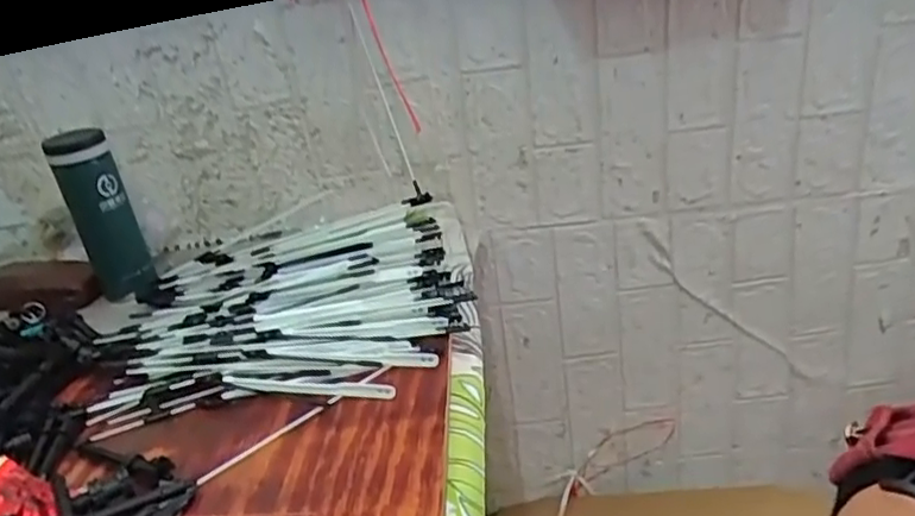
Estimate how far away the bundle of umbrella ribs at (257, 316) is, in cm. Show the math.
Edges: (86, 420), (467, 318)
True size ≈ 36.9 cm
Size in pixels = sqrt((467 - 86)^2 + (420 - 318)^2) = 394 px
Focal length ≈ 740 px
Distance = focal length * true size / size in pixels = 740 * 36.9 / 394 = 69.3 cm
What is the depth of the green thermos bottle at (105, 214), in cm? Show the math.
Edges: (69, 130), (138, 293)
True size ≈ 19.1 cm
Size in pixels = sqrt((138 - 69)^2 + (293 - 130)^2) = 177 px
Distance = focal length * true size / size in pixels = 740 * 19.1 / 177 = 79.9 cm
